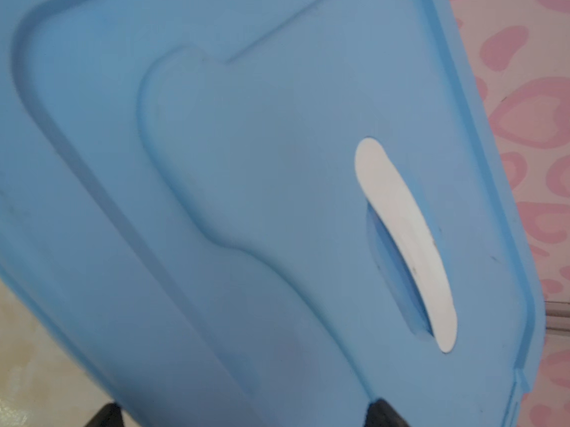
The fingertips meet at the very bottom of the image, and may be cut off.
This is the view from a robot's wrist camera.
[request] Would the blue lid at x=127, y=96 remain out ahead of the end effector after it moves 0.5 inches forward? Answer yes or no.
[reply] Yes
[request] The blue lid at x=127, y=96, left of the hand or right of it? Answer in a sentence.
[reply] Relative to the gripper, the blue lid at x=127, y=96 is on the left.
[request] Estimate the vertical offset, in the gripper's frame, from the end-effector axis to the blue lid at x=127, y=96. Roughly is fine. Answer in a sentence.
[reply] Aligning the fingers with the blue lid at x=127, y=96, as seen in the wrist camera, takes a vertical move of 3 inches up.
